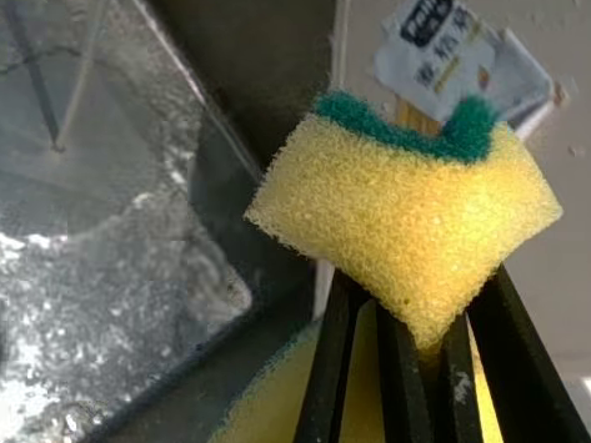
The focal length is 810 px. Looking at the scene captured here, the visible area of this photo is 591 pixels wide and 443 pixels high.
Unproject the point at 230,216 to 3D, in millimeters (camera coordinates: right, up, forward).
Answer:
(-54, 3, 698)

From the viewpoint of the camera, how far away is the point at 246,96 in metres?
0.66

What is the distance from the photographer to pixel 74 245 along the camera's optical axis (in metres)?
0.64

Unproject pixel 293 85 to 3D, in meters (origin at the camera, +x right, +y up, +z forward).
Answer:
(0.000, 0.102, 0.617)

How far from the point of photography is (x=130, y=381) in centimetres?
62.7

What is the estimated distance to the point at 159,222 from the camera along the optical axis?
0.67 meters

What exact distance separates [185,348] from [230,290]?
64 mm

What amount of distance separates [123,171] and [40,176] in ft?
0.21

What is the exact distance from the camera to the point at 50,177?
64.4 centimetres

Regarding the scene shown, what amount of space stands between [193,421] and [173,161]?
0.717 feet

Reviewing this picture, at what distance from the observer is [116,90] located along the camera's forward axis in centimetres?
67.6

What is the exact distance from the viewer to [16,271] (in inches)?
24.25

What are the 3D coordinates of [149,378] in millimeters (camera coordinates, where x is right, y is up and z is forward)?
(-113, -123, 633)

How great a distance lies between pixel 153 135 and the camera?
2.261ft

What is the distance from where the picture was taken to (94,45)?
672 mm
